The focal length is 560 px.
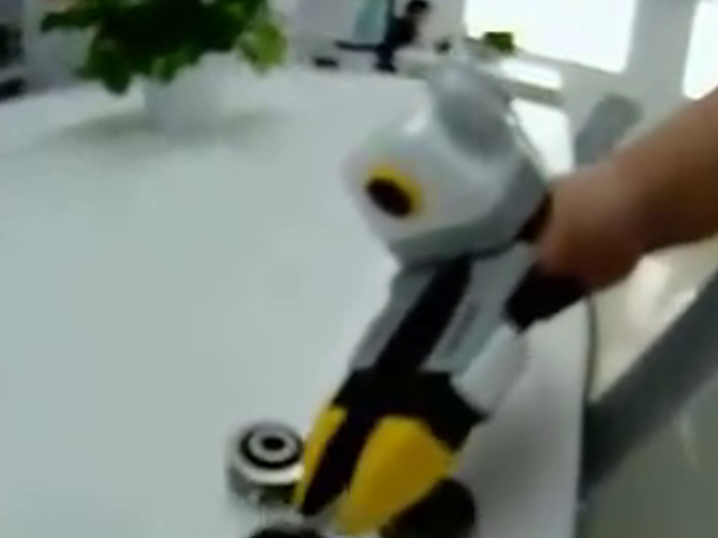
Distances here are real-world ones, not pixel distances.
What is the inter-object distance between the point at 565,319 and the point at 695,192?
0.647ft

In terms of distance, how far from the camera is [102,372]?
29.8cm

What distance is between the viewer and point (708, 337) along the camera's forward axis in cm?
27.7

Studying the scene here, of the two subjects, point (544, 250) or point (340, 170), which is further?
point (340, 170)

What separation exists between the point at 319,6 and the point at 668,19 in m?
3.169

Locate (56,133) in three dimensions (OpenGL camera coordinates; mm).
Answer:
(-479, 232, -802)

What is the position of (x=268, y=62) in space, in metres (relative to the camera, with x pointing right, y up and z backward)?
(-0.132, 0.326, -0.835)

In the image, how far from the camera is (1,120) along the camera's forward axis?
2.925ft

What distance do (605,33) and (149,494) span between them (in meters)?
5.323

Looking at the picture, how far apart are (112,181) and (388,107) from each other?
767 millimetres

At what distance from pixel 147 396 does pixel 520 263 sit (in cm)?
20.5

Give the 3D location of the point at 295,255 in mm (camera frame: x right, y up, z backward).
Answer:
(-53, 11, -470)

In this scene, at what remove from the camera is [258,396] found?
0.301 m

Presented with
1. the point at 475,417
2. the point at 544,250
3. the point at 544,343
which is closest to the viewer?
the point at 475,417

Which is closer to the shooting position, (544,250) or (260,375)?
(544,250)

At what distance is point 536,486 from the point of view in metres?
0.268

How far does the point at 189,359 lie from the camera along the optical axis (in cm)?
32.3

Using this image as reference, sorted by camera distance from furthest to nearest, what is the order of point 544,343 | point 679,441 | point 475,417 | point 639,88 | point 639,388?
point 639,88 > point 544,343 > point 639,388 > point 679,441 > point 475,417

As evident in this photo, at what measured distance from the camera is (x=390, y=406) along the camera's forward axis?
0.794 feet

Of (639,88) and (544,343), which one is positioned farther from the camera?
(639,88)

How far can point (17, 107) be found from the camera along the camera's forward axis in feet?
3.308

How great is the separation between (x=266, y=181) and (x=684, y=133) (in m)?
0.474

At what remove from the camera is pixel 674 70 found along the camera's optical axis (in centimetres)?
435.2
